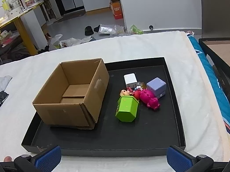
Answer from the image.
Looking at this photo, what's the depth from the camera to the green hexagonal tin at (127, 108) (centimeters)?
I'd say 39.3 centimeters.
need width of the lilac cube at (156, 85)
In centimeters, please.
Probably around 5.6 centimeters.
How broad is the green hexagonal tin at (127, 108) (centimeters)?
My estimate is 5.1 centimeters.
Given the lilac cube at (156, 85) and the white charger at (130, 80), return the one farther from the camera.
That's the white charger.
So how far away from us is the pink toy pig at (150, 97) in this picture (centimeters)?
About 42.2 centimeters.
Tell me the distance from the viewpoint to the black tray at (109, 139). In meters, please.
Estimated at 0.401 meters.
